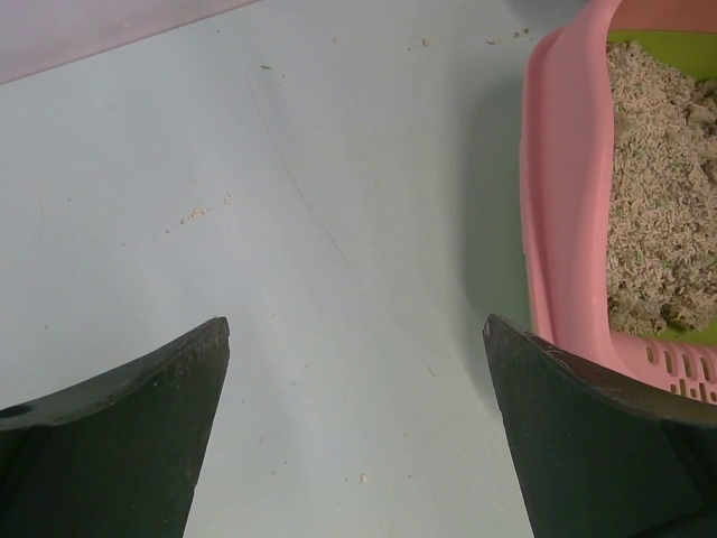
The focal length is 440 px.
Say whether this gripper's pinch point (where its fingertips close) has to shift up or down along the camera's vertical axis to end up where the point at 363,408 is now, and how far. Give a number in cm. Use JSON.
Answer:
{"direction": "down", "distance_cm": 9.6}

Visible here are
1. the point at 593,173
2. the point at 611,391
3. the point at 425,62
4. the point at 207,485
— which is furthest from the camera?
the point at 425,62

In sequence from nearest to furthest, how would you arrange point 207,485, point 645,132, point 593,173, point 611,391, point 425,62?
point 611,391, point 593,173, point 207,485, point 645,132, point 425,62

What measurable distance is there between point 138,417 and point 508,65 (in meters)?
0.508

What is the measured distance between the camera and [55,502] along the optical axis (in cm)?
6.7

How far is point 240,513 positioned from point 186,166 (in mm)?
324

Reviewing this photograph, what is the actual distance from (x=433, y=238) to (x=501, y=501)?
0.750 feet

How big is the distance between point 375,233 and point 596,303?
0.201 metres

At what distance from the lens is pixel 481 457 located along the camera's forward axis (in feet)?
1.158

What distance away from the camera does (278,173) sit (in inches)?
17.19

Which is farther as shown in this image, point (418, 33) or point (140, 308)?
point (418, 33)

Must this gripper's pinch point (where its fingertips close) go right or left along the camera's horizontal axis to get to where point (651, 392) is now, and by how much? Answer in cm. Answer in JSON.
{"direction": "right", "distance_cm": 5.7}

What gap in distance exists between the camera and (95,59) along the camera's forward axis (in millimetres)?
482

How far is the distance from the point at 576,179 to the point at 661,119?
179mm

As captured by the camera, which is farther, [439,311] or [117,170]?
[117,170]

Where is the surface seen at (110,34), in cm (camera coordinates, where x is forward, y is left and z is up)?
(48.4, 28.2, 26.6)

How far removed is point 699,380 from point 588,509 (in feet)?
0.875

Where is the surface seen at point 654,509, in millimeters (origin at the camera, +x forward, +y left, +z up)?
(67, -45, -37)

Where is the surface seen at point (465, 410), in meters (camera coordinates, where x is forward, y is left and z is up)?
(0.364, -0.086, -0.115)

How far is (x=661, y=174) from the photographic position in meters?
0.393

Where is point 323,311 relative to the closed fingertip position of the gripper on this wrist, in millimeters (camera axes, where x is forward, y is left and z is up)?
(243, 33, -17)

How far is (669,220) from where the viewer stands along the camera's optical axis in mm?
385

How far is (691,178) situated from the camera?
15.38 inches

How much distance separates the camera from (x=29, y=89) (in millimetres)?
471

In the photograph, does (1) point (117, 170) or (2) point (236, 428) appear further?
(1) point (117, 170)

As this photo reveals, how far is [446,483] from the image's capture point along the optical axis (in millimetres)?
347

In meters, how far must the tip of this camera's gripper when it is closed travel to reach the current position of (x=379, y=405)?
0.237
